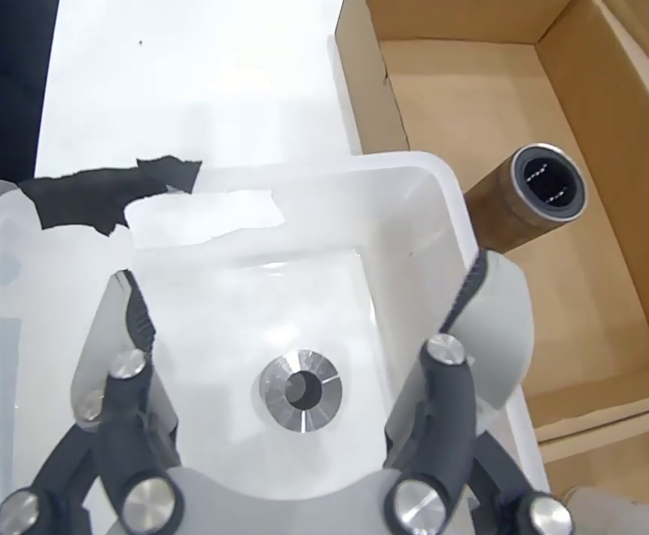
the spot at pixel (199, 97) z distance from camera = 10.5 in
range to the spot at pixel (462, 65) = 12.7 in
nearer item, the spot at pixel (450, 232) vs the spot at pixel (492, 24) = the spot at pixel (450, 232)
